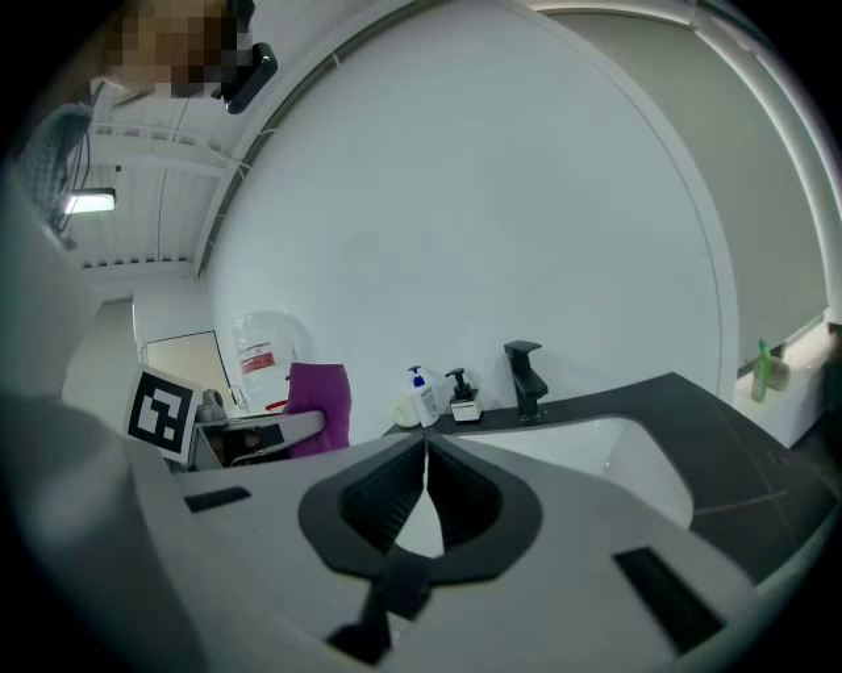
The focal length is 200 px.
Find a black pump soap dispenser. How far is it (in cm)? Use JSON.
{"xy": [466, 408], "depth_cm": 50.8}
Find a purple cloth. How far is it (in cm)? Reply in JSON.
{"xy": [317, 387], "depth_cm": 19.5}
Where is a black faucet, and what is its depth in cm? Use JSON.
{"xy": [530, 387], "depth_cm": 33.8}
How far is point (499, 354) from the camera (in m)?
0.50
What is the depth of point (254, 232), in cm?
96.8
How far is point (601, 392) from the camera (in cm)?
40.1
